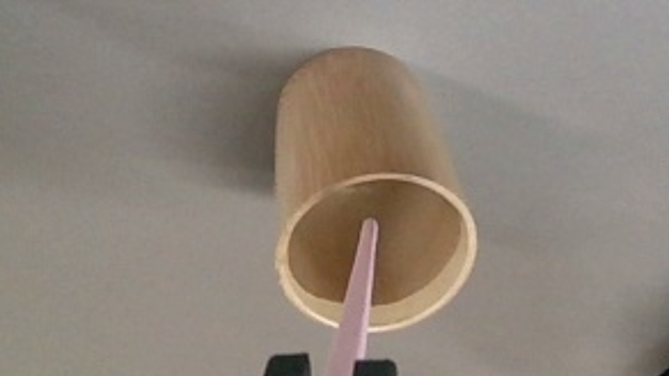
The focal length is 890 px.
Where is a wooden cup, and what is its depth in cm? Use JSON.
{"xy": [363, 154], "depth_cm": 35.8}
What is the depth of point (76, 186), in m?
0.472
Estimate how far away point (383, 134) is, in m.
0.374
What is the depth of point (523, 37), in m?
0.466
